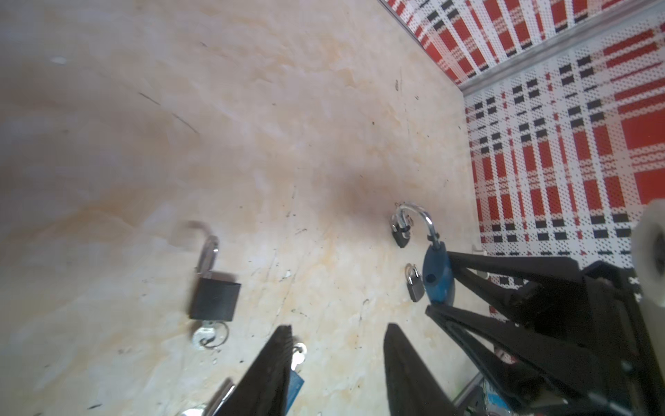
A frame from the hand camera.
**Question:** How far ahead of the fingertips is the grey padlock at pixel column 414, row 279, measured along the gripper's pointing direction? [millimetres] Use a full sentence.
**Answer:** The forward distance from the fingertips along the tool axis to the grey padlock at pixel column 414, row 279 is 235 mm.

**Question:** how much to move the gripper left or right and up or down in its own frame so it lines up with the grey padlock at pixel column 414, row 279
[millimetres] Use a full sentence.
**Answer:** Aligning the claw with the grey padlock at pixel column 414, row 279 in the gripper's own frame takes 132 mm right and 190 mm down.

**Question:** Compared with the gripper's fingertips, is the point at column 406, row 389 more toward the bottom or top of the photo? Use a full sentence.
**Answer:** The point at column 406, row 389 is closer to the bottom edge than the gripper's fingertips.

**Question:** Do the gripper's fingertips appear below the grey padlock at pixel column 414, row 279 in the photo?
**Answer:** Yes.

